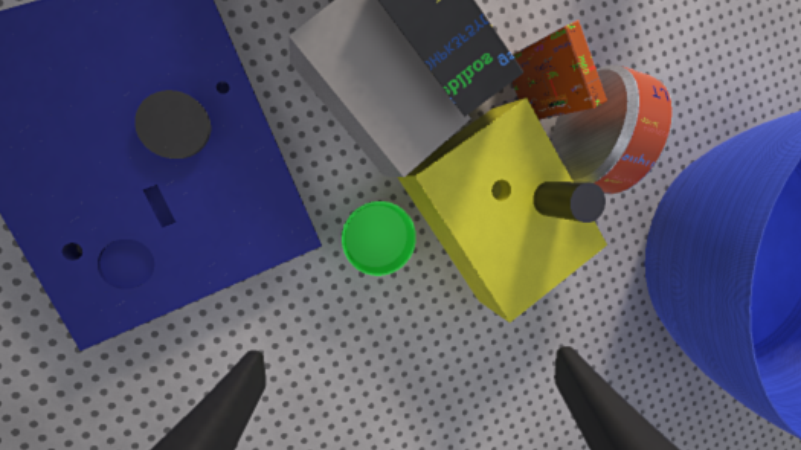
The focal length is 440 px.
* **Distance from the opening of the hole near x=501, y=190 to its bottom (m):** 0.014
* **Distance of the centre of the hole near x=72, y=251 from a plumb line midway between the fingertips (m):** 0.170
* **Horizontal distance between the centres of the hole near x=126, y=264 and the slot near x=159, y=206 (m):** 0.040
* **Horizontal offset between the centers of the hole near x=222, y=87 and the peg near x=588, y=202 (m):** 0.217
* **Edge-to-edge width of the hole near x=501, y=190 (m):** 0.014
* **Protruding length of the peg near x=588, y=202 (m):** 0.041
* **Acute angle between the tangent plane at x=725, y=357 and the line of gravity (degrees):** 5
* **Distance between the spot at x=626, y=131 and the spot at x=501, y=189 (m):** 0.083
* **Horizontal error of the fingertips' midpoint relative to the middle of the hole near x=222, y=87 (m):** 0.149
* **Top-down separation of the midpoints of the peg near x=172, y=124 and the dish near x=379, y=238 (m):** 0.145
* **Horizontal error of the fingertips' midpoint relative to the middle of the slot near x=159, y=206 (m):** 0.131
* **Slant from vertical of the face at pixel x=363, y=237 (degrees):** 90
